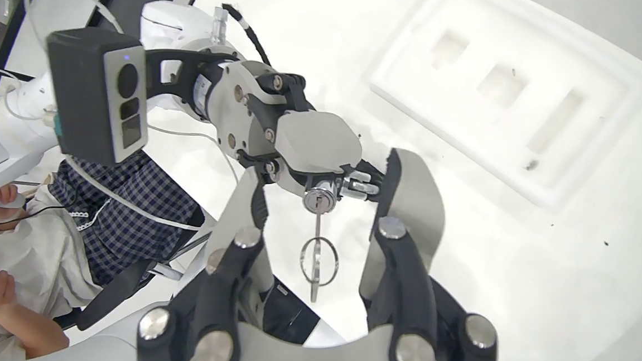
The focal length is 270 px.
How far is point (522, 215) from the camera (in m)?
0.37
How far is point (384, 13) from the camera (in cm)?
44.1
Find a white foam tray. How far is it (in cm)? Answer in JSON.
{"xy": [534, 189], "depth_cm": 33.9}
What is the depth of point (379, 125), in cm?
44.3
